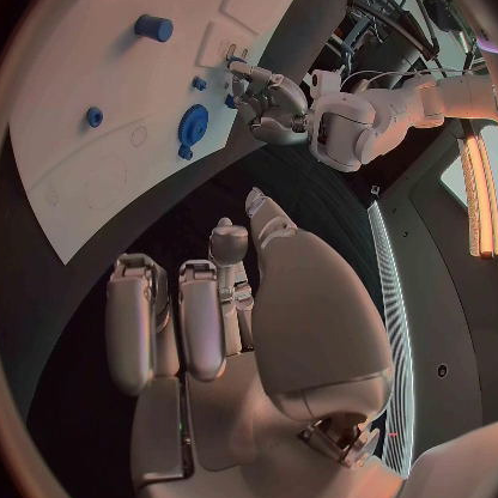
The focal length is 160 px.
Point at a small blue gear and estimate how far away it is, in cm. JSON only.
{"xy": [193, 127], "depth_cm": 20.7}
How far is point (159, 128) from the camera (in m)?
0.17
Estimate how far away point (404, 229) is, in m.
1.77
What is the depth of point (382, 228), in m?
2.18
